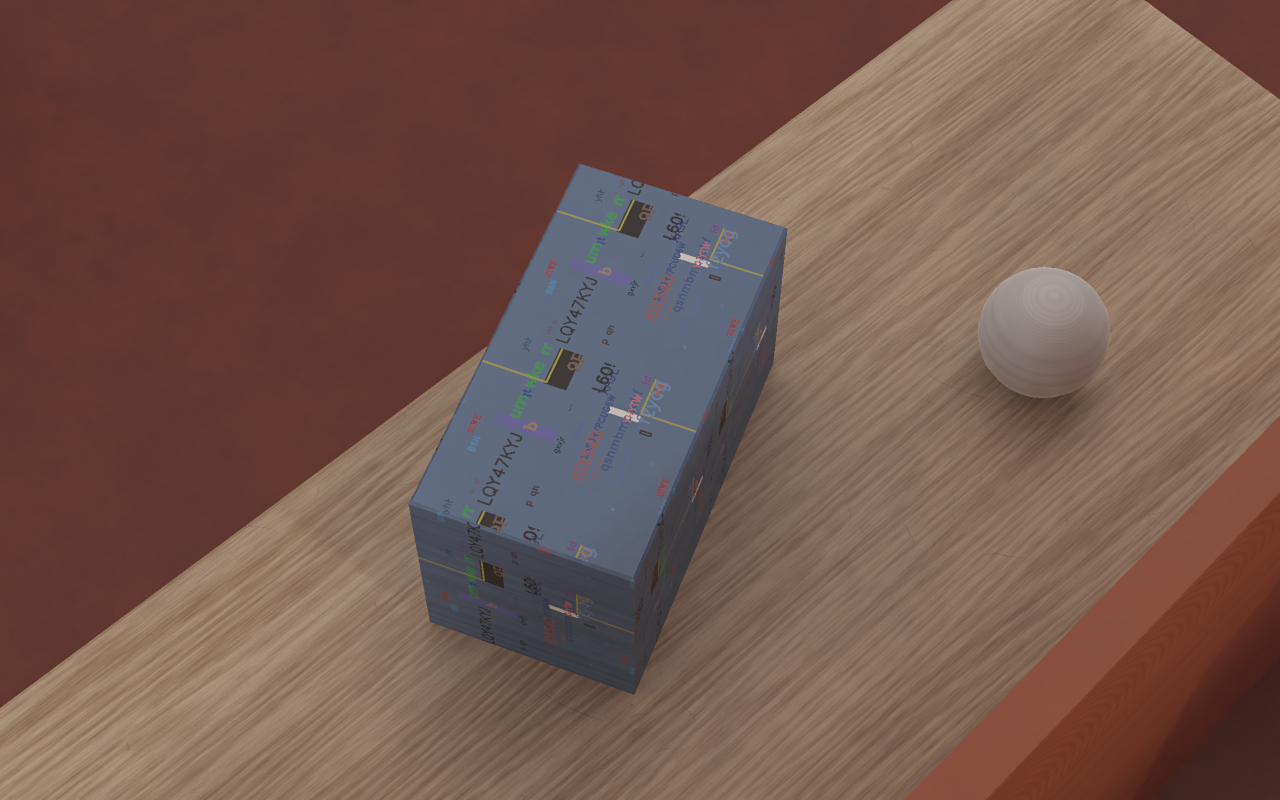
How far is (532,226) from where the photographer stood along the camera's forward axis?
1.678 meters

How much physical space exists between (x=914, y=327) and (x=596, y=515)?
16.3cm

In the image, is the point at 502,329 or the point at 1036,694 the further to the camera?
the point at 502,329

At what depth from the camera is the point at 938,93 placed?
0.738 m

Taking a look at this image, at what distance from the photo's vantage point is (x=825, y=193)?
716 millimetres

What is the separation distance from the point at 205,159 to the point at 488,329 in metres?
0.279

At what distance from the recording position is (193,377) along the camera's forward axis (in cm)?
160.6

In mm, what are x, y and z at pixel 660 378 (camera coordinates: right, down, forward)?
(6, -6, 592)

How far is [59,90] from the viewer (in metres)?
1.747

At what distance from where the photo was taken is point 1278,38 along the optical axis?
1.780m

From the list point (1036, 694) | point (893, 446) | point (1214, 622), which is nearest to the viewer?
point (1036, 694)

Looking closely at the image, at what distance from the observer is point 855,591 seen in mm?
640

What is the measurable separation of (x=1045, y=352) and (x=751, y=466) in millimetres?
94

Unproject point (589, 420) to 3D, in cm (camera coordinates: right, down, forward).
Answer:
(-1.4, 0.6, 58.5)

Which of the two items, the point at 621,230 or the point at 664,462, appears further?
the point at 621,230

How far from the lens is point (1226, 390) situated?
677 mm

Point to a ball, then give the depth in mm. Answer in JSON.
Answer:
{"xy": [1044, 332], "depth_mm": 644}

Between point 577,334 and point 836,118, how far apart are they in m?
0.175
